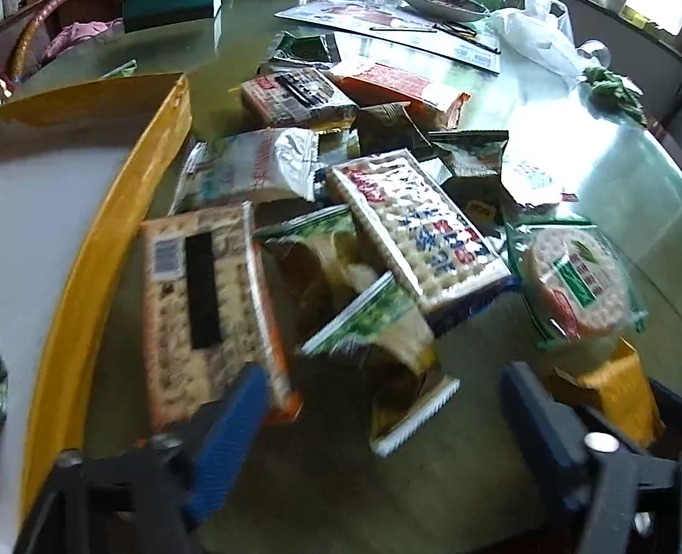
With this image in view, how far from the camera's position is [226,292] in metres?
0.150

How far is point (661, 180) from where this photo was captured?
1.077 feet

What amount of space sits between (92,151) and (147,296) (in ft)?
0.540

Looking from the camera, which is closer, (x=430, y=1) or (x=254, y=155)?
(x=254, y=155)

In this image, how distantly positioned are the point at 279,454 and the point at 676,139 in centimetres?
126.7

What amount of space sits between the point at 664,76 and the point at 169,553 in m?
1.947

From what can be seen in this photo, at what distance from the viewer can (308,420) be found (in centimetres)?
17.1

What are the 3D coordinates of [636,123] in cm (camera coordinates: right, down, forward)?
(45.9, -24.7, 40.5)

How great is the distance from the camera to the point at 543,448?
6.8cm

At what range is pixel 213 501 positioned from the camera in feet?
0.228

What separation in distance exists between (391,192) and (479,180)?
55 mm

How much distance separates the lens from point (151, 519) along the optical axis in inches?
2.04

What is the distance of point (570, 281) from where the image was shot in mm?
175

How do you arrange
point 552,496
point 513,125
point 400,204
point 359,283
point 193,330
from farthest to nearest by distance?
point 513,125
point 400,204
point 359,283
point 193,330
point 552,496

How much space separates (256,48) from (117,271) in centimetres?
32.2

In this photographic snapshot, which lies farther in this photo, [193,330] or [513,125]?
[513,125]

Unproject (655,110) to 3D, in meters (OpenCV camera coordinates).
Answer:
(1.423, -0.779, 1.100)

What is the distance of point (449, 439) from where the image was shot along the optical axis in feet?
0.555

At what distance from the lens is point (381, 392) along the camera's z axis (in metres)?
0.128

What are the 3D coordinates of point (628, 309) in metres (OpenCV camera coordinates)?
(0.170, 0.020, 0.170)

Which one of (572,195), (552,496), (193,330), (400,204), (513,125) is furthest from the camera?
(513,125)

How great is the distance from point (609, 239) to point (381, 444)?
0.893 ft

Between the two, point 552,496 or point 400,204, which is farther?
point 400,204
